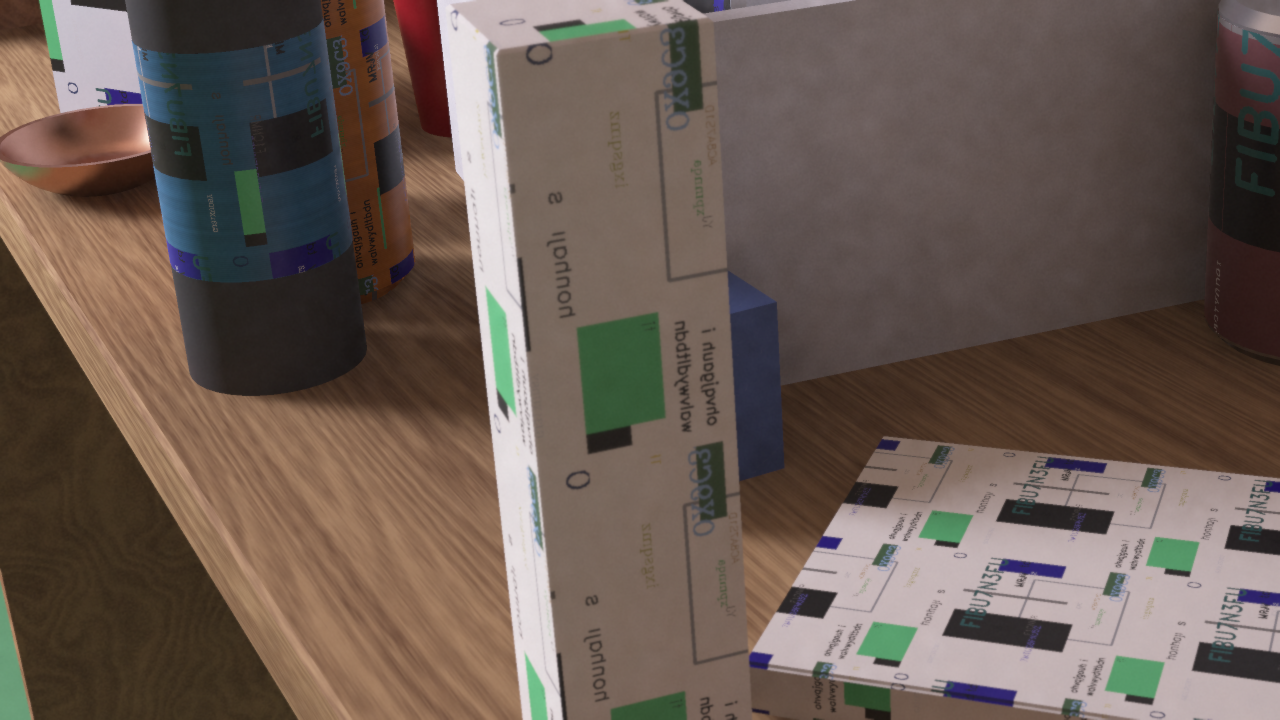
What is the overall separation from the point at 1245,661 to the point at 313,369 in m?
0.327

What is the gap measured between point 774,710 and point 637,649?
69 millimetres

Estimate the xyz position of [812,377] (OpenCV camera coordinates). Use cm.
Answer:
(5.5, 0.6, 65.9)

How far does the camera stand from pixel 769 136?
2.044 ft

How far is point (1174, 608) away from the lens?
1.623 feet

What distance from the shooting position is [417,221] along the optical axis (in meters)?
0.820

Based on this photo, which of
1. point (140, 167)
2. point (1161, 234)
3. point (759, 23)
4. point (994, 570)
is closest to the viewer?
point (994, 570)

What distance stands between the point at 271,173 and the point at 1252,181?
30.1 cm

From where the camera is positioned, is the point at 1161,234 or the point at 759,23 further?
the point at 1161,234

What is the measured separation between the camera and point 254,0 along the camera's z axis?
628 millimetres

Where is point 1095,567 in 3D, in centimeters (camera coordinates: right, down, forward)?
(11.3, 5.1, 51.5)

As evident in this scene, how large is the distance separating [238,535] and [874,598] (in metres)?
0.190

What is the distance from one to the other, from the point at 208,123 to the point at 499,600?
191mm

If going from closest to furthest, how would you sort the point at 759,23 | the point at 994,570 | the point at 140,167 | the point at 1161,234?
the point at 994,570 < the point at 759,23 < the point at 1161,234 < the point at 140,167

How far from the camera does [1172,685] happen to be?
0.465 meters

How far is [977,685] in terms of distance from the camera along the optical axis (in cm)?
47.1

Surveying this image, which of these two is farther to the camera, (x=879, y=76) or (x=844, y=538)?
(x=879, y=76)

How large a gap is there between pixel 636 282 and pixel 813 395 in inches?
10.05

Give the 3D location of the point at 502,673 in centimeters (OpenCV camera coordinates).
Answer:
(-3.4, 7.8, 51.4)

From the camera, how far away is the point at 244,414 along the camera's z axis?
66.5 cm

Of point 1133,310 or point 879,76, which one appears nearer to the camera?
point 879,76

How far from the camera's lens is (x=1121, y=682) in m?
0.468

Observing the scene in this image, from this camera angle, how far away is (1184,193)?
678 mm
